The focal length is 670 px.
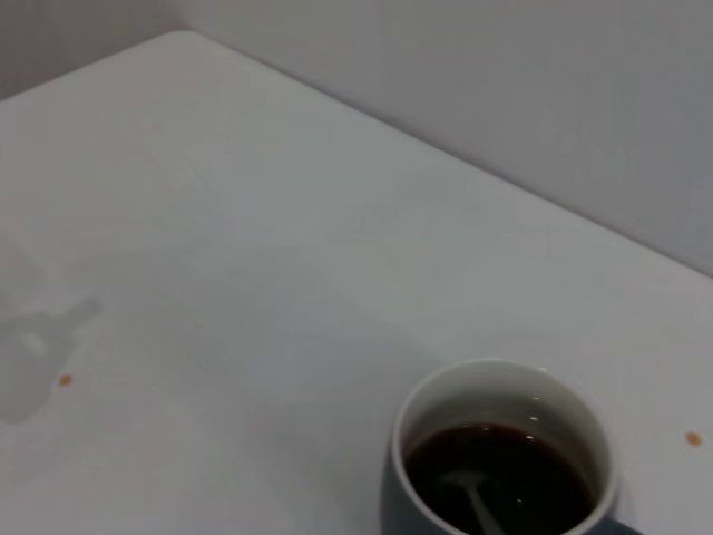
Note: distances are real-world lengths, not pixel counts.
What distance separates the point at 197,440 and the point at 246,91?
34.9cm

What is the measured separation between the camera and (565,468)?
0.912 feet

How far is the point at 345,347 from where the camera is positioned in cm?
38.6

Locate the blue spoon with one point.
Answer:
[474,502]

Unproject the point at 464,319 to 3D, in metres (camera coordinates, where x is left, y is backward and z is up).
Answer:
(-0.059, -0.396, -0.030)

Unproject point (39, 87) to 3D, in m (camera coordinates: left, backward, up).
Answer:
(0.294, -0.617, 0.165)

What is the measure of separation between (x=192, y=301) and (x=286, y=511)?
153 mm

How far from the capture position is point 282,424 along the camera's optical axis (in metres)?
0.351

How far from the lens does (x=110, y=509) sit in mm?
322

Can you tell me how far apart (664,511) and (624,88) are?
0.722 feet

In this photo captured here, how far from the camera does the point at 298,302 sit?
0.412m

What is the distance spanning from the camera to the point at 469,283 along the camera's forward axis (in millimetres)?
417

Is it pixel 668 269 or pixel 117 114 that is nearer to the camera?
pixel 668 269

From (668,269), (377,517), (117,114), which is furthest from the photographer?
(117,114)

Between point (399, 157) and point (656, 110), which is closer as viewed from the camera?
point (656, 110)

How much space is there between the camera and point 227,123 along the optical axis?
0.562 metres

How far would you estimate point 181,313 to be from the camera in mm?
410

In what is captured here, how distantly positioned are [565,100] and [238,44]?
1.142 feet
